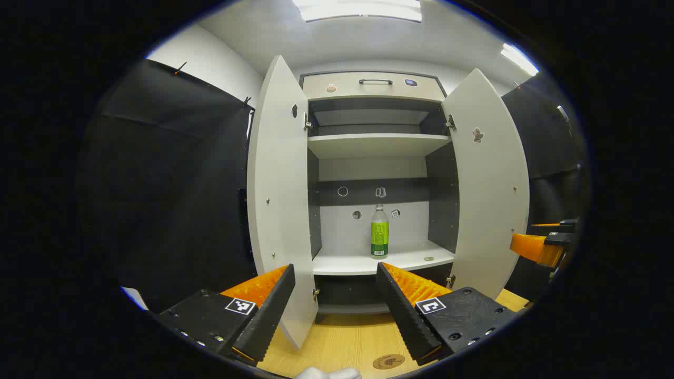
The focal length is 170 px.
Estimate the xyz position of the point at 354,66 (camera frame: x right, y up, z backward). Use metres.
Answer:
(0.211, 1.576, -1.357)

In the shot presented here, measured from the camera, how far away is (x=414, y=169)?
2.246 ft

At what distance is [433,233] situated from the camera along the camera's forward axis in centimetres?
61.2

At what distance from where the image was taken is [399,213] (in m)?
0.685

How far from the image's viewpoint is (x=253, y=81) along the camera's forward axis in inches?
54.58

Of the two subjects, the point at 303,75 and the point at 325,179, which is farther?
the point at 325,179

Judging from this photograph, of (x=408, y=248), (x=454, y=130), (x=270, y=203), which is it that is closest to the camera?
(x=270, y=203)

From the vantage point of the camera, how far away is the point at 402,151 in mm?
608

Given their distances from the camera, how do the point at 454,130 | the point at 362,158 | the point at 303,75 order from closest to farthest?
1. the point at 454,130
2. the point at 303,75
3. the point at 362,158

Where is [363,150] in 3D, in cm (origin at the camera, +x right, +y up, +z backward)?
(10.4, 17.5, -60.2)

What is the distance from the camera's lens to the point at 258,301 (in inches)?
3.12

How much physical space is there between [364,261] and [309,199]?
0.306 metres

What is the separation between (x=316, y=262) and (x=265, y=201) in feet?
1.297

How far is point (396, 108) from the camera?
51.6 centimetres

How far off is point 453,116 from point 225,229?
47.16 inches

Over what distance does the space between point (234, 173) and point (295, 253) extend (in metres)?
0.850

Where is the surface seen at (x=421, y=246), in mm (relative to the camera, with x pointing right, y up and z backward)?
(355, -255, -598)

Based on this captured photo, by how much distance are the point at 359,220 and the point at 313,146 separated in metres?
0.387

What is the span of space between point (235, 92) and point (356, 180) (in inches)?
61.41

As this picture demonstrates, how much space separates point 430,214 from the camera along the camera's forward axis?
0.644m

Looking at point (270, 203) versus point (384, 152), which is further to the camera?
point (384, 152)

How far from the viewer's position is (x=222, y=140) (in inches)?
31.91
